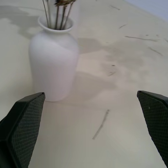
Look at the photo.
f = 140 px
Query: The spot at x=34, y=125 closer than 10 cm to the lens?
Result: Yep
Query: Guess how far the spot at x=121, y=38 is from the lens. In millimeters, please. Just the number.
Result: 464
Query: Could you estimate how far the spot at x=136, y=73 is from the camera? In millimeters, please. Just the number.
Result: 364
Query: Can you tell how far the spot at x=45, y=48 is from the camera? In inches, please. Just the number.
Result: 7.4
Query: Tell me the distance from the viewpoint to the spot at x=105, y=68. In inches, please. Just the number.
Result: 13.9
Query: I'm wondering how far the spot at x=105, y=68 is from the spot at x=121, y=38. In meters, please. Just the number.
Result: 0.172
